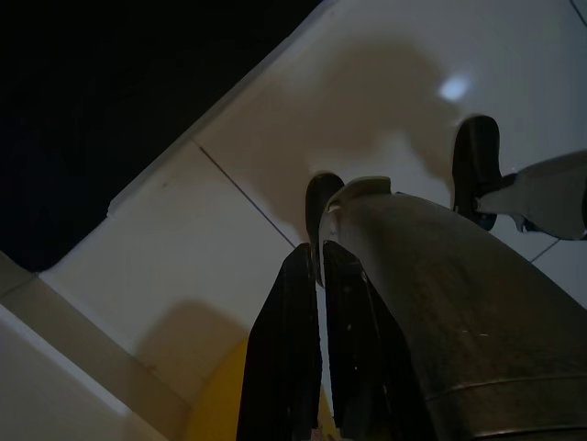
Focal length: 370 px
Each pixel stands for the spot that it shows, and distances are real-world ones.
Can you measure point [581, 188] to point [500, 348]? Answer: 0.343 m
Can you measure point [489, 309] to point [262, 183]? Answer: 0.495 m
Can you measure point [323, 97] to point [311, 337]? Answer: 0.525 m
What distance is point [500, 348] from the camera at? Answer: 0.095 m
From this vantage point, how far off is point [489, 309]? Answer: 0.108 m
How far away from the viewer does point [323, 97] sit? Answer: 0.556 m
